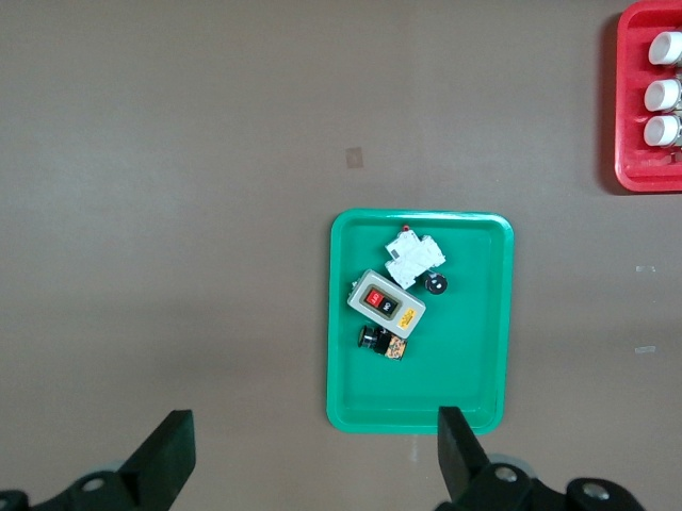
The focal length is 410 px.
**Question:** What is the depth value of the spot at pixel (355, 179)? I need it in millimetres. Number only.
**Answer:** 607

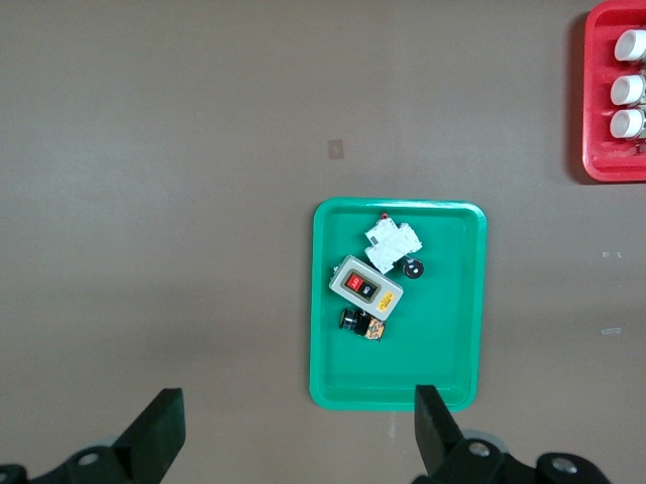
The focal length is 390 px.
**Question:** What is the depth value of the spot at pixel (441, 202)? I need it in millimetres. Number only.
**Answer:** 595

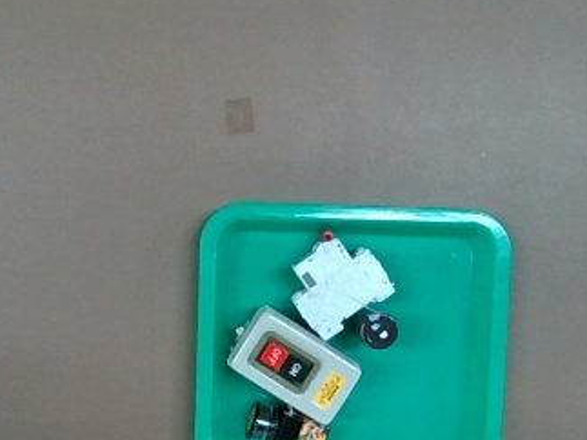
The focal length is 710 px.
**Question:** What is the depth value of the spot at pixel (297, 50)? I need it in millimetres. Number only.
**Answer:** 622

